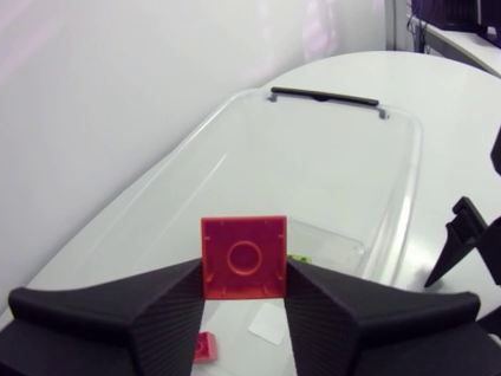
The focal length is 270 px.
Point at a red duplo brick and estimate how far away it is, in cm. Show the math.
Position in the image: (245, 255)
Edges: (202, 257), (285, 257)
Size in pixels = 285 - 202 = 83 px
True size: about 3.2 cm
Distance from the camera = focal length * true size / size in pixels = 270 * 3.2 / 83 = 10.4 cm
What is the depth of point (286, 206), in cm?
38.1
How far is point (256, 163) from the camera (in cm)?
32.3
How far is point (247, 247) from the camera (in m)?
0.102
